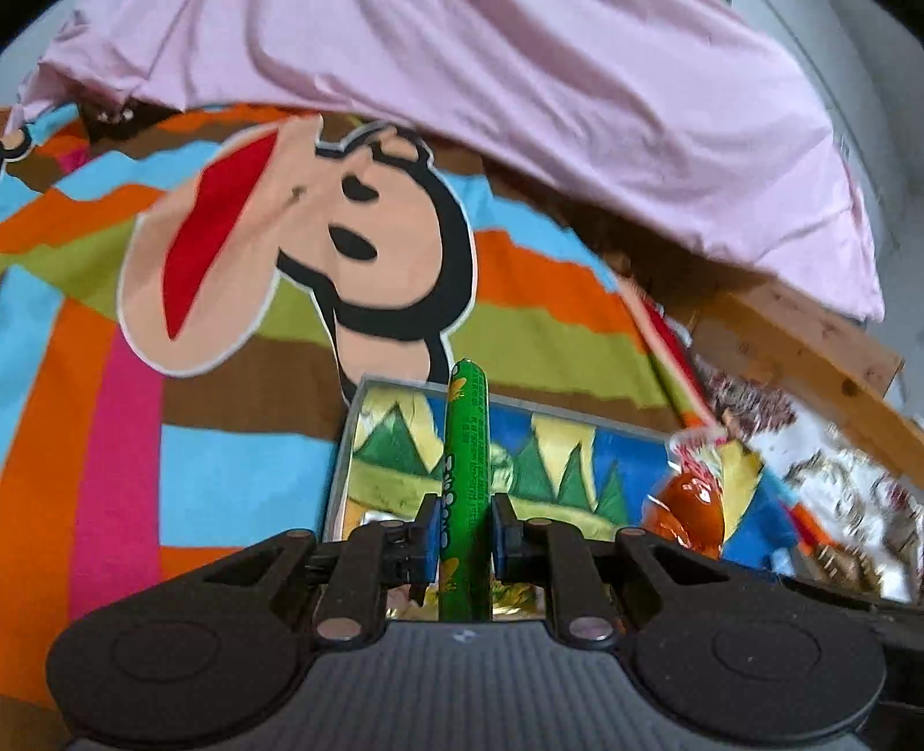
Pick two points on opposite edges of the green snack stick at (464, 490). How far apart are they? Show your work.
Actual size ≈ 1.6 cm
Endpoints: (442, 490), (489, 490)
Size in the image = 489 − 442 = 47 px
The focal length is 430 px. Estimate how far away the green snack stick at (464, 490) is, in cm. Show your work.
Distance = focal length × actual size ÷ size in the image = 430 × 1.6 ÷ 47 = 14.6 cm
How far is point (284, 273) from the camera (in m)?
0.268
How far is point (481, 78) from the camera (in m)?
0.437
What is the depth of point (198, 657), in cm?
4.5
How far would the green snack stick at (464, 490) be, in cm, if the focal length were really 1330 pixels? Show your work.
Distance = focal length × actual size ÷ size in the image = 1330 × 1.6 ÷ 47 = 45.3 cm
